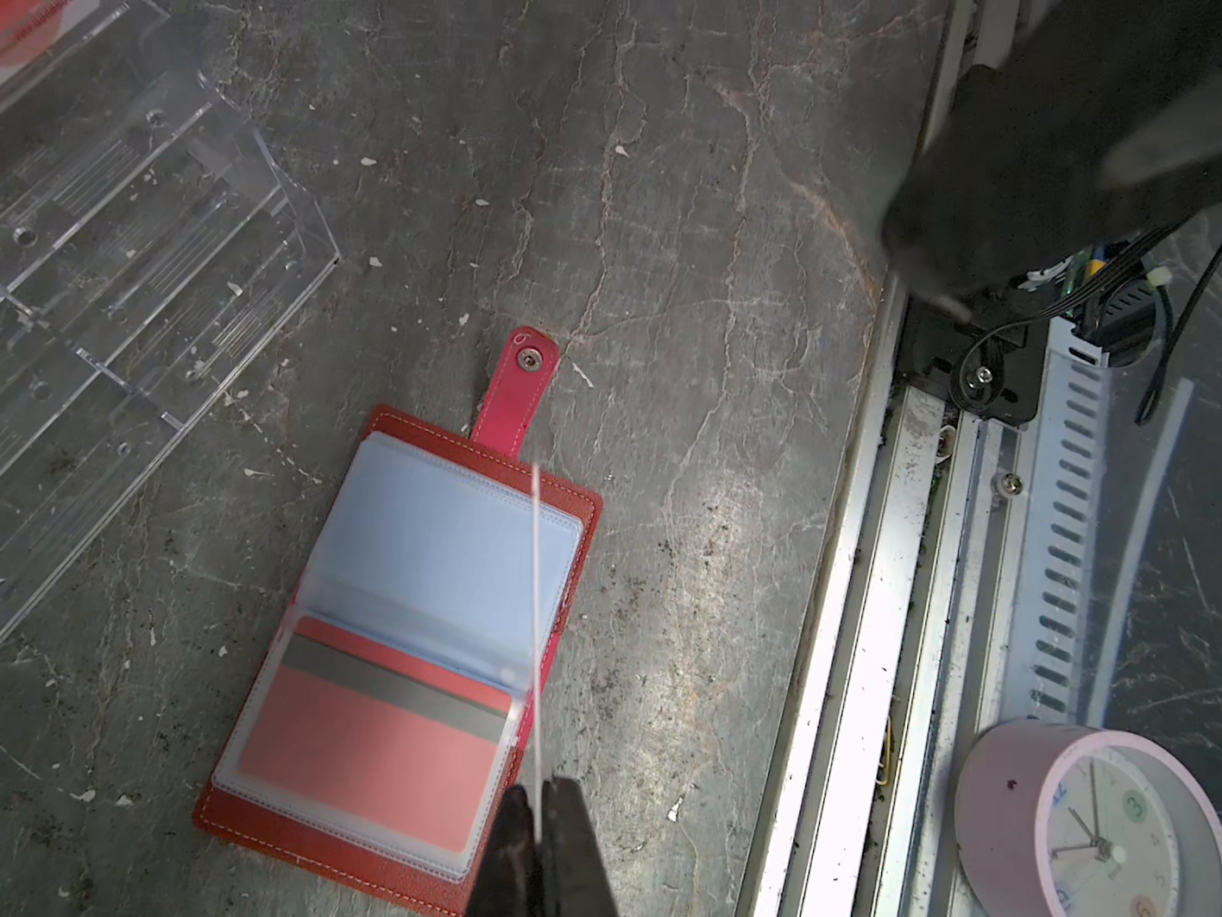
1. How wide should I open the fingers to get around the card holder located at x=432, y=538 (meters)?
0.102 meters
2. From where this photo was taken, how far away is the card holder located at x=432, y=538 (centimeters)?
23.1 centimeters
